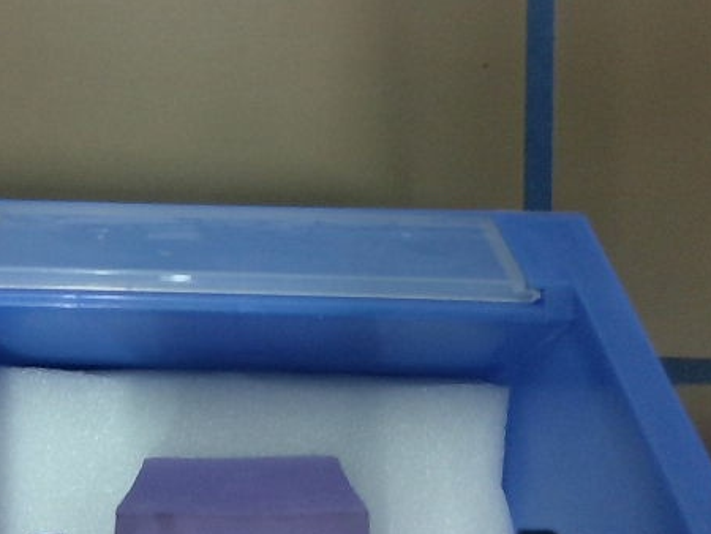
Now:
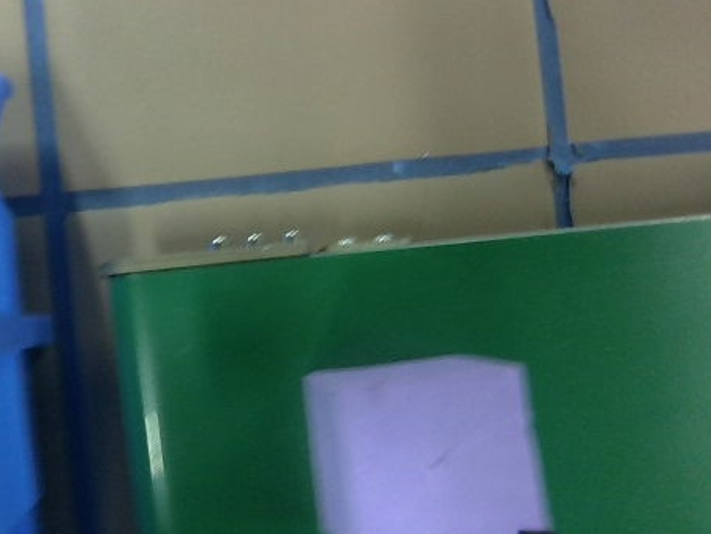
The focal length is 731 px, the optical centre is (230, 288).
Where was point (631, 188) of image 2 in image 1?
out of view
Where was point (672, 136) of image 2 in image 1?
out of view
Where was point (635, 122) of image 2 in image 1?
out of view
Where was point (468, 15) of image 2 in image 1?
out of view
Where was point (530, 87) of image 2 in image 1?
out of view
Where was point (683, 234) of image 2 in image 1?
out of view
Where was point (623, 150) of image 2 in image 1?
out of view
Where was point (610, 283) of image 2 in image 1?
out of view
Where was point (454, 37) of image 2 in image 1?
out of view
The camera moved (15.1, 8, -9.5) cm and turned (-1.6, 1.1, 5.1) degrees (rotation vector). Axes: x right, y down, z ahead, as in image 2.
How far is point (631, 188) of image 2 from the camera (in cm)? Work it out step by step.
In image 1: out of view, so can't triangulate
Estimated depth ≈ 34.2 cm
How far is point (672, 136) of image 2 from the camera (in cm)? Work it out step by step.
In image 1: out of view, so can't triangulate
Estimated depth ≈ 34.2 cm
